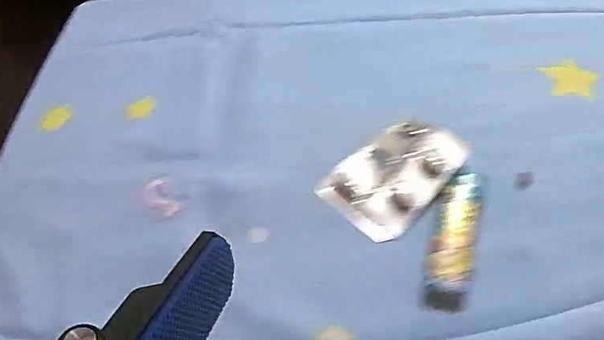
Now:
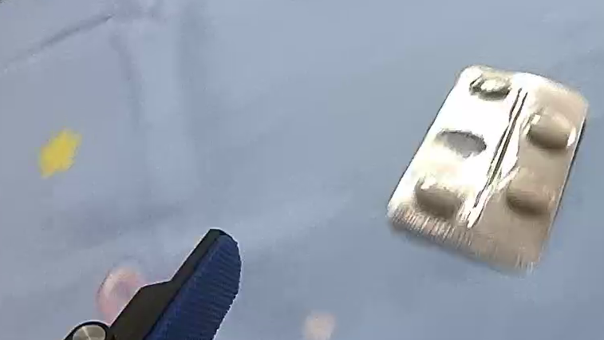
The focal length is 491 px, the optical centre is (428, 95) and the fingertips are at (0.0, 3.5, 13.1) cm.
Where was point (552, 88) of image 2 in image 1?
[449, 141]
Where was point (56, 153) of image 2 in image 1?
[139, 107]
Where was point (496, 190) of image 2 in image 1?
[386, 191]
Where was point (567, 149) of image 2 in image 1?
[439, 178]
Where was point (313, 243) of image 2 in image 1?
[271, 192]
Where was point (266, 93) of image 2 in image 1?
[277, 104]
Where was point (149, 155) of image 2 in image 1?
[198, 122]
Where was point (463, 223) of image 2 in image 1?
[358, 204]
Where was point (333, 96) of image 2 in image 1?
[314, 116]
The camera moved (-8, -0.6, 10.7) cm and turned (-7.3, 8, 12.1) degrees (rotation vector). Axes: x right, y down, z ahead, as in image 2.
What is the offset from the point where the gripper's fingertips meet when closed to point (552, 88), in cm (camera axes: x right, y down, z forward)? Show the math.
In image 1: (449, 141)
Lens distortion: small
With the camera's turn undone = (449, 141) rotated by (7.3, -8, -12.1) degrees = (383, 81)
Parallax in x = 383 - 552 = -169 px
Pixels from centre = 383 - 428 = -45 px
Depth = (focal length * move right - pixels from centre * move ahead) / parallax = (491 * (-8) - (-45) * 10.7) / (-169) = (-3928 - (-481.5)) / (-169) = -3446.5 / (-169) = 20.4 cm
Right of the camera = (x - centre x) * depth / focal length = (552 - 428) * 20.4 / 491 = 5.2 cm
Down from the camera = (y - centre y) * depth / focal length = (88 - 95) * 20.4 / 491 = -0.3 cm
Offset = (right, down, depth) - fingertips = (5.2, -0.3, 20.4) - (0.0, 3.5, 13.1) = (5.2, -3.8, 7.3) cm
Would the fingertips close on that exact spot? no
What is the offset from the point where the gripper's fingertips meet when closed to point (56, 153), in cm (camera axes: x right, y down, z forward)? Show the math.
In image 1: (139, 107)
Lens distortion: too large to triangulate
Depth by eye ~ 17.2 cm
Right of the camera ~ -16.6 cm
Down from the camera ~ 2.6 cm
Offset = (right, down, depth) - fingertips = (-16.6, 2.6, 17.2) - (0.0, 3.5, 13.1) = (-16.6, -0.9, 4.1) cm
Would the fingertips close on that exact spot? no
